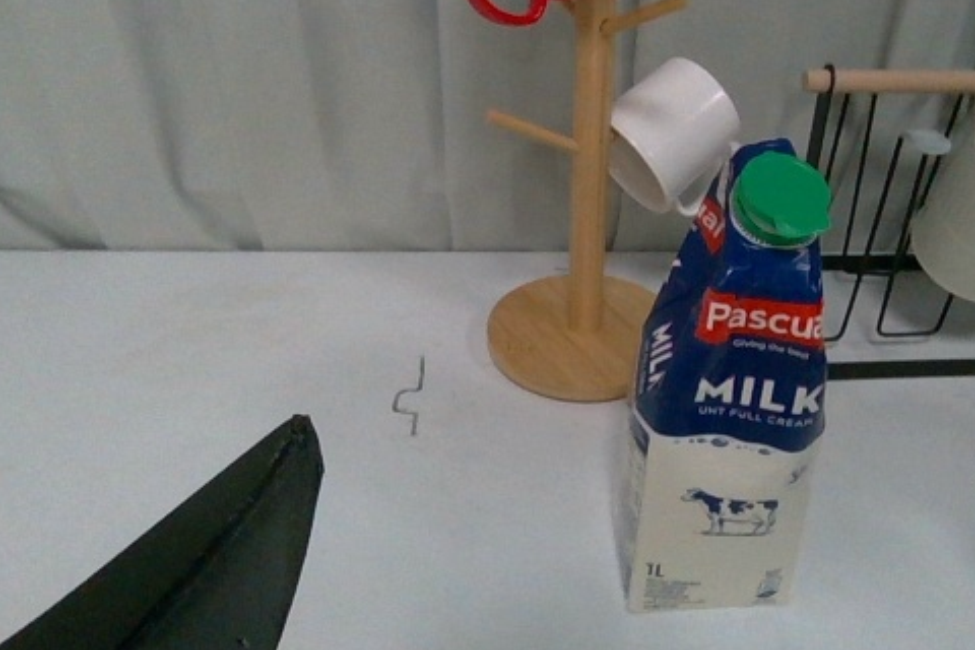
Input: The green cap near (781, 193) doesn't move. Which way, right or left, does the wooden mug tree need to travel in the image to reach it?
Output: Right.
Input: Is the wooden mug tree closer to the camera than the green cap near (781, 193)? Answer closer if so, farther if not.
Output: Farther.
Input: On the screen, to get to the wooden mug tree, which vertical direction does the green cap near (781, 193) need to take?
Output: Down.
